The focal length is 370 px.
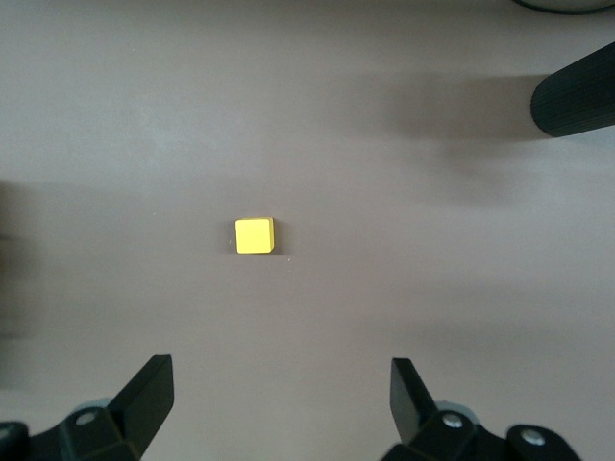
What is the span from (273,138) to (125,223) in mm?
276

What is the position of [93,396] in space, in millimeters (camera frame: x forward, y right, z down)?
(634, -373, 283)

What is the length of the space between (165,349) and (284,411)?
227 mm

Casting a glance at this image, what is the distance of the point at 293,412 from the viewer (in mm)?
628

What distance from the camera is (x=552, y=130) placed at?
536 mm

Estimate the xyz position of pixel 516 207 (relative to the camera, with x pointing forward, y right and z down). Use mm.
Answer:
(580, 324, -38)

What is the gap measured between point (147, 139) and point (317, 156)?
0.27 m

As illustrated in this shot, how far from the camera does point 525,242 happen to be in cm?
58.6

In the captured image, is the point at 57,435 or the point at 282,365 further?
the point at 282,365

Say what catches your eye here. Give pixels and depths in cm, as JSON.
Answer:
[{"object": "yellow block", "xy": [255, 235], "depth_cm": 54.4}]

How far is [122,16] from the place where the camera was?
0.56 m

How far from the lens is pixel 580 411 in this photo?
61.3cm

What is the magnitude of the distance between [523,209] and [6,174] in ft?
2.72

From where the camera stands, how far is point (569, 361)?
23.82 inches

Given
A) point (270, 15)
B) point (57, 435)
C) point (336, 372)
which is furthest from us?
point (336, 372)

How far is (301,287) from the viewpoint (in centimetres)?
60.4

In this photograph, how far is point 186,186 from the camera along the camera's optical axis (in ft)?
1.94

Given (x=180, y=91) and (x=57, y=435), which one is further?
(x=180, y=91)
